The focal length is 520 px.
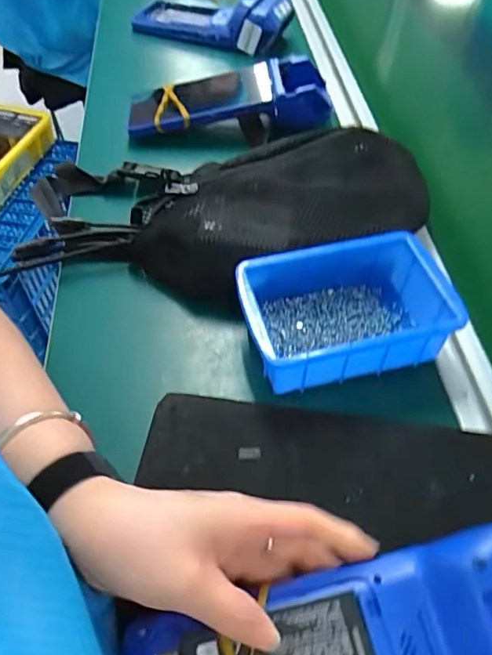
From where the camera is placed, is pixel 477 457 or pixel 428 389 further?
pixel 428 389

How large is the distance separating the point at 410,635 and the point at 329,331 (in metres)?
0.217

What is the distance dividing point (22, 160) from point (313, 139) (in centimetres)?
77.9

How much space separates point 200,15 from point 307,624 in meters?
0.746

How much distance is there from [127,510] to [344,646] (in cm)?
12.5

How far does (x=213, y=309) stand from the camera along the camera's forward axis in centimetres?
43.4

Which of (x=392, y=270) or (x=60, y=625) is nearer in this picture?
(x=60, y=625)

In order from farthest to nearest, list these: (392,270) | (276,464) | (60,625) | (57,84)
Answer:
(57,84)
(392,270)
(276,464)
(60,625)

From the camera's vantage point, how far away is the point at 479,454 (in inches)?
13.59

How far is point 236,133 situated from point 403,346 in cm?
35.1

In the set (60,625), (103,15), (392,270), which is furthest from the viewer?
(103,15)

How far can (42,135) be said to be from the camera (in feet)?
3.402

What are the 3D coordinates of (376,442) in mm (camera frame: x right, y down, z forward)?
(87, 77, 351)

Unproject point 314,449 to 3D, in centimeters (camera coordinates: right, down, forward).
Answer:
(4.5, 8.1, 34.6)

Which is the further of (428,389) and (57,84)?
(57,84)

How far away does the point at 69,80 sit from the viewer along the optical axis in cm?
111.4

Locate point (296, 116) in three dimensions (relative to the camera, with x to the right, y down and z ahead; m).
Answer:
(0.055, -0.234, 0.579)

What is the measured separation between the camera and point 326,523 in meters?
0.275

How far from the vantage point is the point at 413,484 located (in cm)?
33.5

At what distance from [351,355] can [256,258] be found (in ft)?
0.342

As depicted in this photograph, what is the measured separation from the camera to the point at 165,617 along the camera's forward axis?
0.263 metres

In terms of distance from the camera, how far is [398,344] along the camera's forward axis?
357mm

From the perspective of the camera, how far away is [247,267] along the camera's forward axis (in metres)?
0.386
